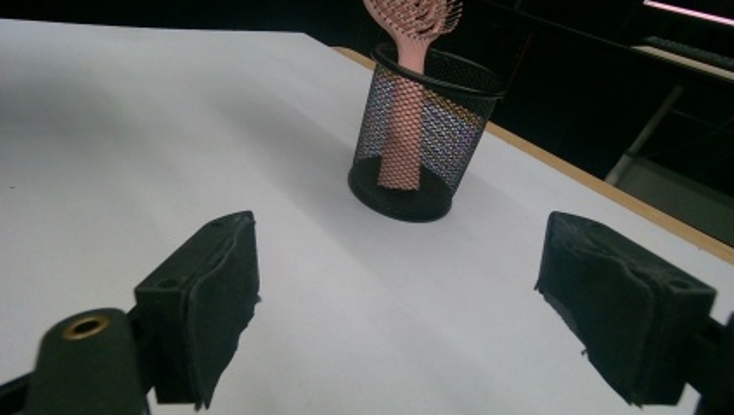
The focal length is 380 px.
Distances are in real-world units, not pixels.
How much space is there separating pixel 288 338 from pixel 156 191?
132mm

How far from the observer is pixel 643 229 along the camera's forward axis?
335 mm

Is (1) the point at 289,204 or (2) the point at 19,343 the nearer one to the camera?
(2) the point at 19,343

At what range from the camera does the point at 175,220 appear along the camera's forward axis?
21.6cm

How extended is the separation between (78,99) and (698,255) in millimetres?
528

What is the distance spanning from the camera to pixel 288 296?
0.624 feet

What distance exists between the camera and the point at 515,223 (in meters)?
0.293

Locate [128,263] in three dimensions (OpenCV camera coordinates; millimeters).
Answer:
(-117, 27, 185)

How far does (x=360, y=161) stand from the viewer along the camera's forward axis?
270 mm

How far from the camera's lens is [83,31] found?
1.347 ft

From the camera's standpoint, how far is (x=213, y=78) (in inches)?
15.50

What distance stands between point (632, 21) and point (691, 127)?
46.0 centimetres

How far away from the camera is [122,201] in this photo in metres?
0.218

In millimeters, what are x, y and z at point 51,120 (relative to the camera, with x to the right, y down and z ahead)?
(-224, -63, 266)

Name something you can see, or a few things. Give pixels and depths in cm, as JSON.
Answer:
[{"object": "brush handle", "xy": [402, 121], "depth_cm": 23.2}, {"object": "cup", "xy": [416, 147], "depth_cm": 23.7}]

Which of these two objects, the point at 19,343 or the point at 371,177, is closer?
the point at 19,343

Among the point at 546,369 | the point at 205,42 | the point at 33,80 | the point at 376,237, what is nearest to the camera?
the point at 546,369

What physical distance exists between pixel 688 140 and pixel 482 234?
1562mm
